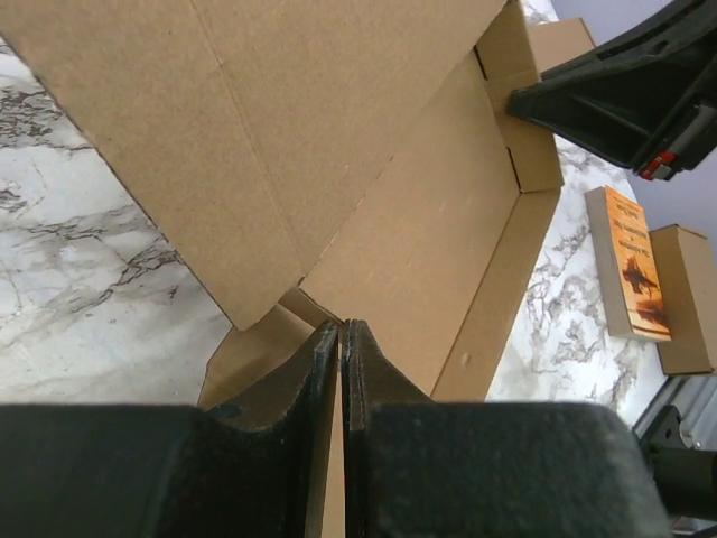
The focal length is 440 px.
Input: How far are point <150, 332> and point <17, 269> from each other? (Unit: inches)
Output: About 2.6 in
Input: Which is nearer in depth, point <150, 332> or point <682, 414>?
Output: Point <150, 332>
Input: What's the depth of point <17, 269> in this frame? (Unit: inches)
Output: About 7.9 in
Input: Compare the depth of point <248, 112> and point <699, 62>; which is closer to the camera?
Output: Point <248, 112>
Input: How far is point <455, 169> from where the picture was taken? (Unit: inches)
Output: About 9.8 in
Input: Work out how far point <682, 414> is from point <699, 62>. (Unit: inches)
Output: About 18.8 in
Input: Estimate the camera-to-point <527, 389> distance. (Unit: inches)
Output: About 15.0 in
